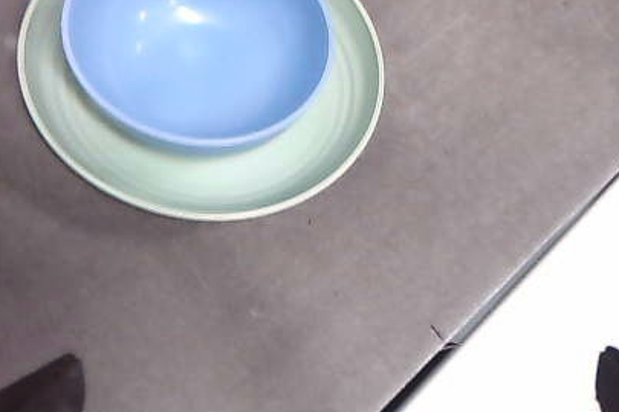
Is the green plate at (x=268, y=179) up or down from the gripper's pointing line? down
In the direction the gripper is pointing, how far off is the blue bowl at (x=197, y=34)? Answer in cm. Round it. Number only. 32
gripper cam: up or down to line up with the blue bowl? up
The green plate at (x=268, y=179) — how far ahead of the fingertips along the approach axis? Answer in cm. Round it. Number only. 27
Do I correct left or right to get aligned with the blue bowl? left
